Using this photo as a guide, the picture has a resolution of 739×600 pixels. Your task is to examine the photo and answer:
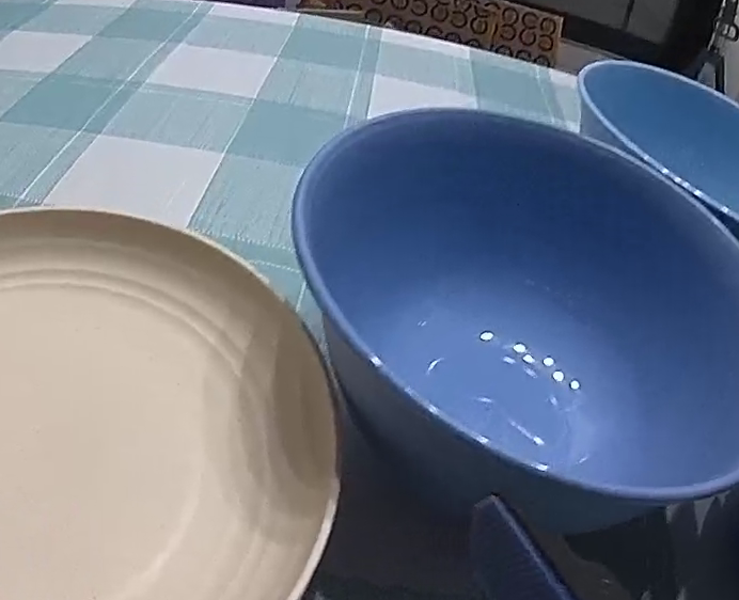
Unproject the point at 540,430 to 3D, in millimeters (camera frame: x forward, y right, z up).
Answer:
(234, 65, -47)

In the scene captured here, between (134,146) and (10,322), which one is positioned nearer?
(10,322)

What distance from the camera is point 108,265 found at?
0.768ft

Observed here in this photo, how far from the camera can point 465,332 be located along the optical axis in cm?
25.7

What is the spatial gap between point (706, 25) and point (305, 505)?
203.0 centimetres

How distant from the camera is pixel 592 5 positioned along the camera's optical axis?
1.759 m

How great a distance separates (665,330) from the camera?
0.227 metres

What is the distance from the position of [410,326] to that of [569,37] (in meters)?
1.869

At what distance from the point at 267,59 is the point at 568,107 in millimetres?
237

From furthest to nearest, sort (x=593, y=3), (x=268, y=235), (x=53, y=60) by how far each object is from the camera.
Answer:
(x=593, y=3)
(x=53, y=60)
(x=268, y=235)

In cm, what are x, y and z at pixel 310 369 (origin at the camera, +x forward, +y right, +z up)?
(19.5, -1.8, -2.1)

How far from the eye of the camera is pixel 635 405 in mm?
225

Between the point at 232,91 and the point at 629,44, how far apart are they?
5.881ft

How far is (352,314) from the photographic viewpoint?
23.1cm

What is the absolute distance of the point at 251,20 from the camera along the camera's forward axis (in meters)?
0.510

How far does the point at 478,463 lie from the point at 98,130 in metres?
0.309

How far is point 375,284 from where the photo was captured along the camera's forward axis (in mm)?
241

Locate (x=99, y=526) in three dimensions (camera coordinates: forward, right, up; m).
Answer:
(0.175, -0.078, -0.069)

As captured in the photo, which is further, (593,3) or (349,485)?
(593,3)

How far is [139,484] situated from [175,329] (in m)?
0.061

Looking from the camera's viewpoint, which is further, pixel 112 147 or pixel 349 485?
pixel 112 147

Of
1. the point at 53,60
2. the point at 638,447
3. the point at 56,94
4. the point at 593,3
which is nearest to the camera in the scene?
the point at 638,447

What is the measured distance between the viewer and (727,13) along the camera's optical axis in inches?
62.99
